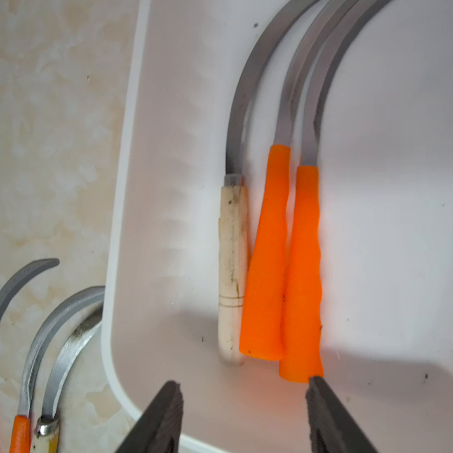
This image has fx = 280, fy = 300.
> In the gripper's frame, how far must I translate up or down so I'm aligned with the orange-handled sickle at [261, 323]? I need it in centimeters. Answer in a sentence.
For the arm to point straight at the orange-handled sickle at [261, 323], its up/down shift in gripper coordinates is 4.9 cm down.
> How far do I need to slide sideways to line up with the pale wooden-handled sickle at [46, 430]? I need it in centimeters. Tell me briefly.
Maybe 19.3 cm to the left.
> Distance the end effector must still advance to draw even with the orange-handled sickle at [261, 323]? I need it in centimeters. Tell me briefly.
8.8 cm from the fingertips.
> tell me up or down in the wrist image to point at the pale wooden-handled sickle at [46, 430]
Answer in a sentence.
Camera frame says down.
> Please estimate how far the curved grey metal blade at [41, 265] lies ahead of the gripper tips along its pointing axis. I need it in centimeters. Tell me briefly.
Close to 17.1 cm.
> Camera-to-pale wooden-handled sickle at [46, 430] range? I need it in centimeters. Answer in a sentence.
I'd estimate 26.7 cm.
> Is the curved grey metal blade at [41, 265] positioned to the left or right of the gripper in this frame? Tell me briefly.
Looks like left.
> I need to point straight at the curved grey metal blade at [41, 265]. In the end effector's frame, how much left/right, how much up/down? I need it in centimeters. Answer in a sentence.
Move the gripper 20.4 cm to the left and 5.6 cm down.
